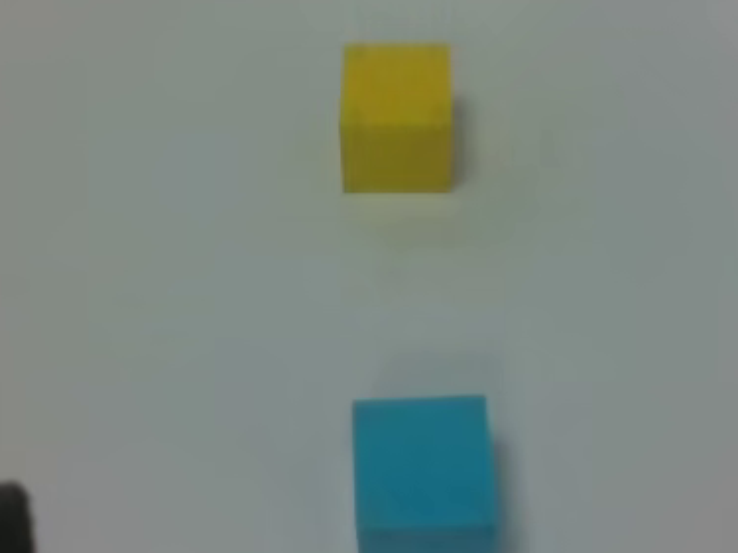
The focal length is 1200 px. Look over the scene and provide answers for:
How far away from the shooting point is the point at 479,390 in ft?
1.323

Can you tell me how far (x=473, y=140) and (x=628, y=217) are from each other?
0.068 m

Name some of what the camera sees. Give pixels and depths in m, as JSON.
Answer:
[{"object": "yellow cube", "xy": [394, 119], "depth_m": 0.424}, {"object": "sky-blue cube", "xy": [422, 483], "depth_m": 0.345}]

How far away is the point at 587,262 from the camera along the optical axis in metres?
0.433

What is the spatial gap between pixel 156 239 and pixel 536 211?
5.58 inches

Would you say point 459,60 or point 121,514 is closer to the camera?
point 121,514

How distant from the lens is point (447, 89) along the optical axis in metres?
0.432

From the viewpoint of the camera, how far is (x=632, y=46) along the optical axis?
498 millimetres

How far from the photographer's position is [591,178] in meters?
0.456

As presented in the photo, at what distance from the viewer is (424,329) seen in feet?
1.371

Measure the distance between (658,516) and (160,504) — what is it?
0.509 feet

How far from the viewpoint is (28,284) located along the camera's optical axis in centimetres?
43.3

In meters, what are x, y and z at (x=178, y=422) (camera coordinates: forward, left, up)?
(0.399, 0.063, -0.048)

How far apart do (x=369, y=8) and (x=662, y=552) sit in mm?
262

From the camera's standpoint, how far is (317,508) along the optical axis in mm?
380

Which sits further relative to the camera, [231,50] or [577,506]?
[231,50]

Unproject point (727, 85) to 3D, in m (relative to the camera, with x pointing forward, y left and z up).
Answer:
(0.483, -0.143, 0.077)
